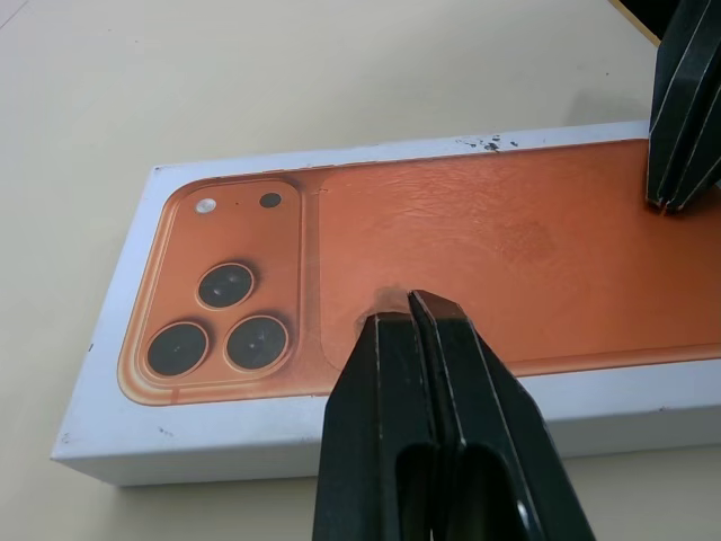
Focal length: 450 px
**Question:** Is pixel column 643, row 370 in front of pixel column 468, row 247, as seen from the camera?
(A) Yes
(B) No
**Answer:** A

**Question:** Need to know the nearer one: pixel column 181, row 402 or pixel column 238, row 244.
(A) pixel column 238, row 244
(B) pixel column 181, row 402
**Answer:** B

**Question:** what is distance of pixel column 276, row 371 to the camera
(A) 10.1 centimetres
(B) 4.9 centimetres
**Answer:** A

